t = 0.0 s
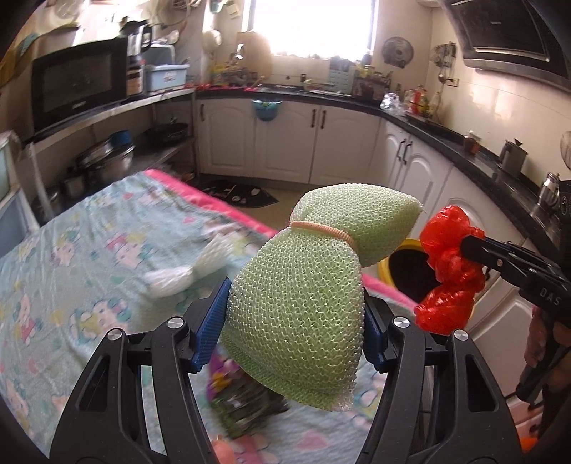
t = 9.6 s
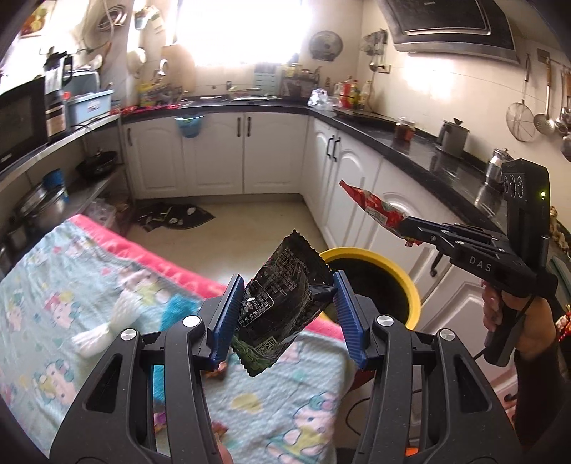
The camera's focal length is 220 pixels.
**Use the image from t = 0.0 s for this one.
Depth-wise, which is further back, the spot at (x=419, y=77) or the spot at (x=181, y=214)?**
spot at (x=419, y=77)

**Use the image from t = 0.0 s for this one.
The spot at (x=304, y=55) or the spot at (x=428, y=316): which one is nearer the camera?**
spot at (x=428, y=316)

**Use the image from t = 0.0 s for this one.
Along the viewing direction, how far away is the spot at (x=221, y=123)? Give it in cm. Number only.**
135.2

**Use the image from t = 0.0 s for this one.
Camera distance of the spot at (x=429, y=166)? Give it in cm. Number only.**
73.2

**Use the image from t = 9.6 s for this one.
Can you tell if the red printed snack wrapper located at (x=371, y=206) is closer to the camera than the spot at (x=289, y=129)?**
Yes.

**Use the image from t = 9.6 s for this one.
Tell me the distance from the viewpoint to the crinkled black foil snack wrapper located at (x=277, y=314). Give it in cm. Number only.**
10.5

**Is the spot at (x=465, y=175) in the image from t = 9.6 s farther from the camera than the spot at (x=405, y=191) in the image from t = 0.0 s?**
No.

